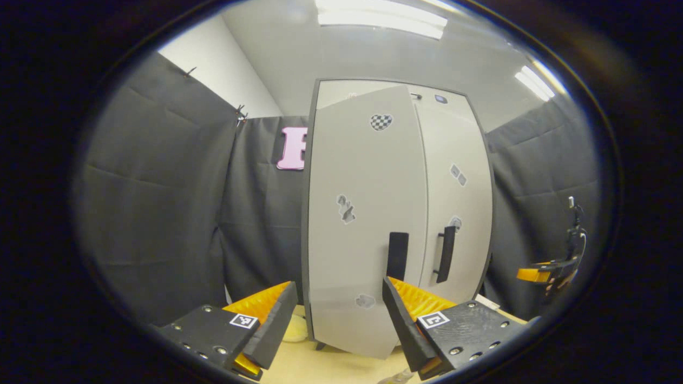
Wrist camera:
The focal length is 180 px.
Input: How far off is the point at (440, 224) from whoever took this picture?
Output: 313 millimeters
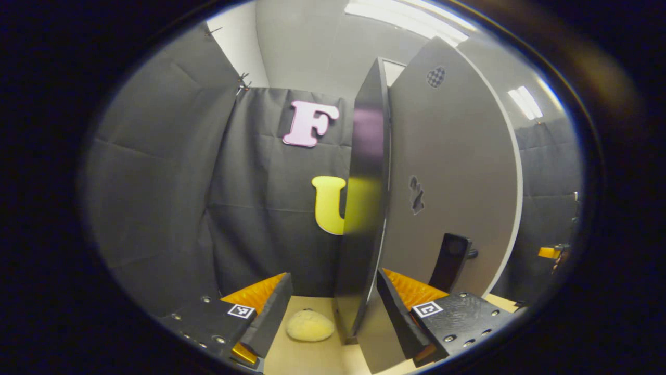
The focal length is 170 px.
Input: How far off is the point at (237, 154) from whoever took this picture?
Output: 702 millimeters
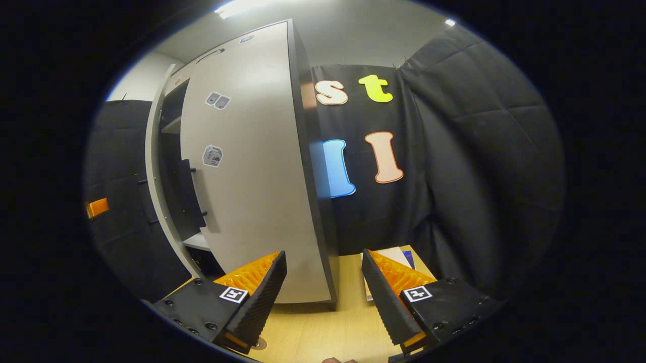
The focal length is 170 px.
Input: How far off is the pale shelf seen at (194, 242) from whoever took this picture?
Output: 388 millimeters
